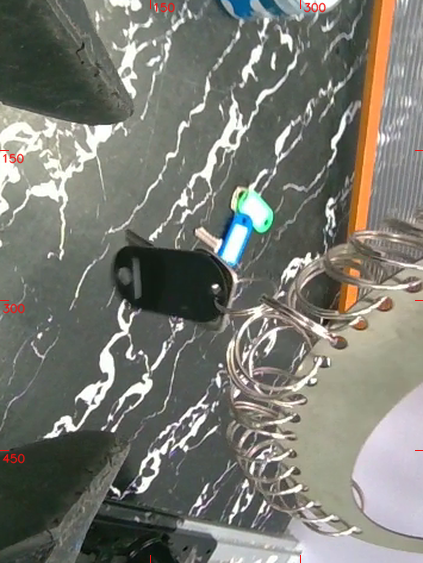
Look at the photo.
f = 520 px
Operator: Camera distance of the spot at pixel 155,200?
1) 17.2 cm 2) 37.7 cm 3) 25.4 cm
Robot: 2
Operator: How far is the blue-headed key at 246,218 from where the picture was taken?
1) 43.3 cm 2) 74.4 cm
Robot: 1
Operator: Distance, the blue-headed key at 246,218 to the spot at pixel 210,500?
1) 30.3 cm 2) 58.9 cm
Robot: 1
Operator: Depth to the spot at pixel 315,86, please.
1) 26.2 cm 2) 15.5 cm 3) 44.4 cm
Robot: 3
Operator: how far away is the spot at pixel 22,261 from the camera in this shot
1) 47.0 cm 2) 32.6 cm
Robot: 2
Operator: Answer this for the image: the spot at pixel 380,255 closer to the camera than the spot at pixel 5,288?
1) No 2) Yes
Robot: 2
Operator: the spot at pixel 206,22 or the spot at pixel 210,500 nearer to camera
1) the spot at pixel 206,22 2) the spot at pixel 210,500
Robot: 1
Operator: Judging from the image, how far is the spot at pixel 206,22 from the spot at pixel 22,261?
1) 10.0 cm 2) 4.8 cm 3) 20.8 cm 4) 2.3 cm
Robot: 3
